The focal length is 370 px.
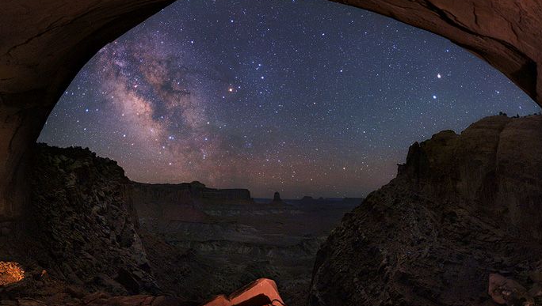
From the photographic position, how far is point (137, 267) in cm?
1154

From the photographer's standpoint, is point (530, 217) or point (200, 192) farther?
point (200, 192)

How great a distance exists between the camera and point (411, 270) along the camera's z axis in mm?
9911

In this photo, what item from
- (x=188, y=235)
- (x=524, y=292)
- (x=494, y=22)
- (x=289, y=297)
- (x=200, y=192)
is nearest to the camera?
(x=494, y=22)

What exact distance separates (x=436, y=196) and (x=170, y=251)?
44.7ft

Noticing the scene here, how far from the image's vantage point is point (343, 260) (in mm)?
13099

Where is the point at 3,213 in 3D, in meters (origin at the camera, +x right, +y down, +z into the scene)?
(-4.91, 1.12, 6.93)

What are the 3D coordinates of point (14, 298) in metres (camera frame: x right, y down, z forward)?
(-3.50, 1.99, 5.15)

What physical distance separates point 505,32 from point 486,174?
7603mm

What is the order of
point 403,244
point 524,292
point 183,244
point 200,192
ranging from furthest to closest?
point 200,192
point 183,244
point 403,244
point 524,292

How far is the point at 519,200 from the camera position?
29.0 feet

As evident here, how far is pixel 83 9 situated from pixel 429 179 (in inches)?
412

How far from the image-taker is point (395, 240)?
37.1 ft

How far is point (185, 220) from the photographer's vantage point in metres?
47.3

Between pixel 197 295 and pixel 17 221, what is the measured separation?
9629 mm

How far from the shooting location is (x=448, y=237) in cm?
1005

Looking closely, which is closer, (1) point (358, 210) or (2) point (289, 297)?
(1) point (358, 210)

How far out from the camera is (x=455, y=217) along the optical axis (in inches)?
409

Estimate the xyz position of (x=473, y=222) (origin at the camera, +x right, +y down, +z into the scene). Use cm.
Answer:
(555, 191, 988)

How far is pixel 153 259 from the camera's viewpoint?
16.0 meters

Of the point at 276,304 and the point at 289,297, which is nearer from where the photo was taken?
the point at 276,304

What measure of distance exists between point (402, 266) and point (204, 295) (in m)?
9.41

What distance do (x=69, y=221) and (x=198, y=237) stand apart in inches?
1321
